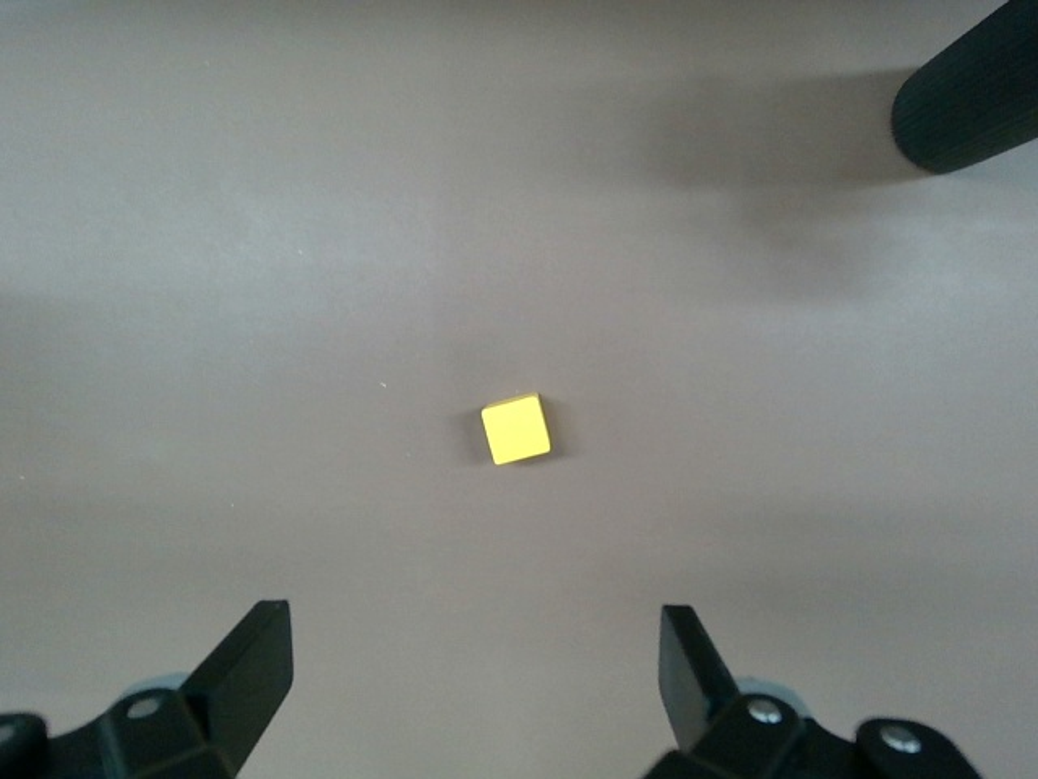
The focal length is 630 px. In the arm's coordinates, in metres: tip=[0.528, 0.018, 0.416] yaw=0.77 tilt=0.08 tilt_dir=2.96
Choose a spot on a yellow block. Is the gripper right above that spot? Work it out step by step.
Yellow block: at (516, 429)
Spot straight below the gripper: (527, 441)
Offset right in the picture ≈ -0.009 m
Offset up in the picture ≈ 0.010 m
Picture right, in the arm's axes = (cos(yaw), sin(yaw)) = (cos(0.77), sin(0.77)) = (0.718, 0.696)
Picture up, in the arm's axes = (-sin(yaw), cos(yaw)) = (-0.696, 0.718)
Move = offset right * picture right + offset up * picture up = -0.009 * (0.718, 0.696) + 0.010 * (-0.696, 0.718) = (-0.013, 0.001) m
Target = tip + move = (0.528, 0.018) + (-0.013, 0.001) = (0.515, 0.019) m
Length of the move = sqrt((-0.013)^2 + 0.001^2) = 0.013 m
Lined up (within 0.02 m)? 0.013 < 0.02, so yes
